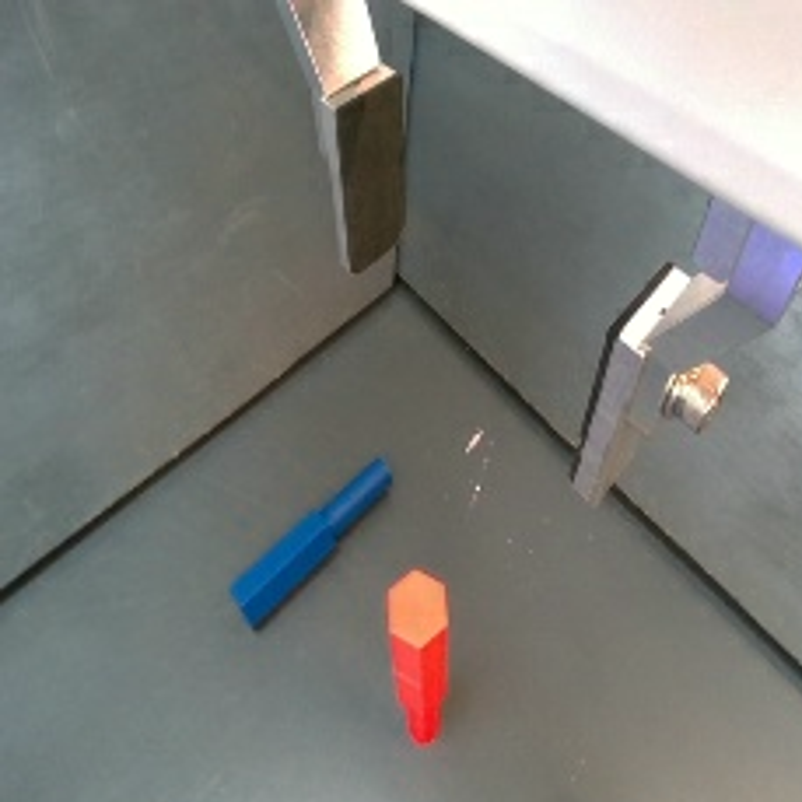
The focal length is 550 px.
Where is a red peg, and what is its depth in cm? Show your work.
Position in the image: (418, 604)
Endpoints: (393, 658), (446, 658)
Size in pixels = 446 - 393 = 53 px
Physical size ~ 1.9 cm
Depth = focal length * physical size / size in pixels = 550 * 1.9 / 53 = 19.7 cm
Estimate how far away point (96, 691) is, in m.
0.277
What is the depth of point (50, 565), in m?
0.309
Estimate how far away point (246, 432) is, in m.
0.356
